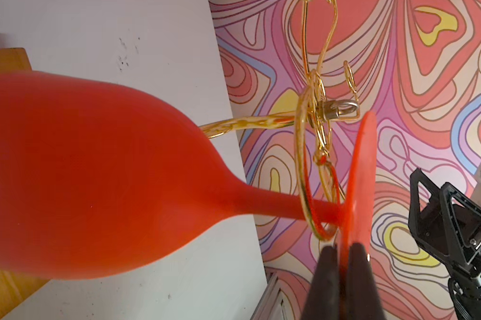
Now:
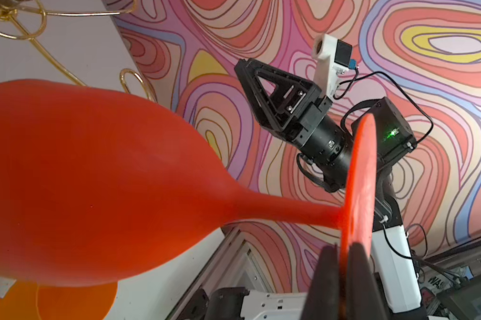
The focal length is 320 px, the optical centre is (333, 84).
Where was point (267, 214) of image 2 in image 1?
moved
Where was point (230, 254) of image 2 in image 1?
[269, 304]
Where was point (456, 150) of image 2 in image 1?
out of view
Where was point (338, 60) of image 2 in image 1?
out of view
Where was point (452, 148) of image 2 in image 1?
out of view
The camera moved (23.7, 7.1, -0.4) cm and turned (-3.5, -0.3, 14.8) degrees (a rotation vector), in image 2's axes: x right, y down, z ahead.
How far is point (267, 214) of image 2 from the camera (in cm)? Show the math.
Match in image 1: it moved, so can't triangulate
Depth by eye: about 12.4 cm
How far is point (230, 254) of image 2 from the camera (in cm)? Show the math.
Match in image 1: (269, 304)
Lens distortion: small, but non-square pixels can throw off triangulation
Depth by eye: about 81.0 cm
